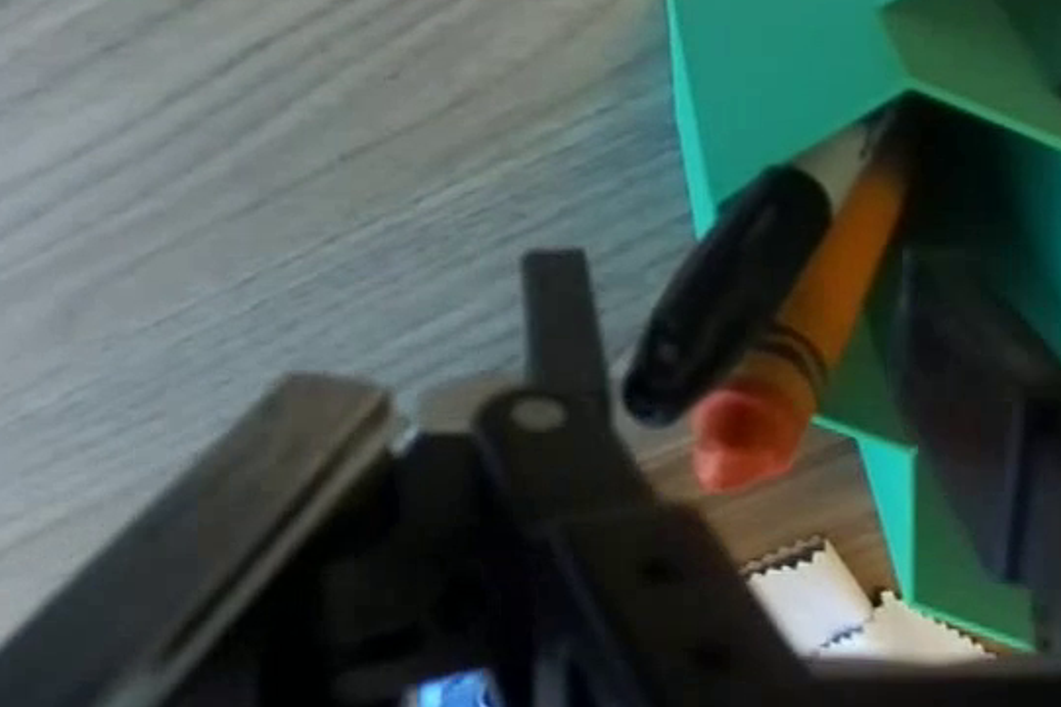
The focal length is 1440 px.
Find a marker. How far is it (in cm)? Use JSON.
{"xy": [740, 269], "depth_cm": 17.8}
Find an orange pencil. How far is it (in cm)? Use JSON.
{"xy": [758, 410], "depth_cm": 18.5}
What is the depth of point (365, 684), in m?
0.119
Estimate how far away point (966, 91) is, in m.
0.185
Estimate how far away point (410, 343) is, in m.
0.306
